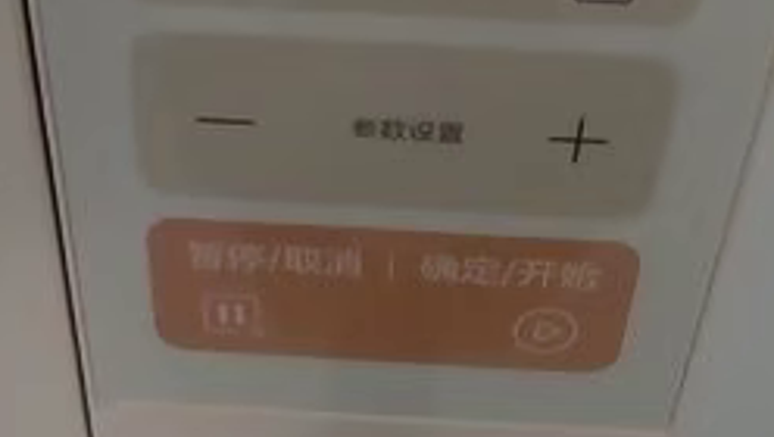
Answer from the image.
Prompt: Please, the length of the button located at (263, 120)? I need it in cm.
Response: 5.7 centimetres

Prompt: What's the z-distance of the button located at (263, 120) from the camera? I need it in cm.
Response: 13.5 centimetres

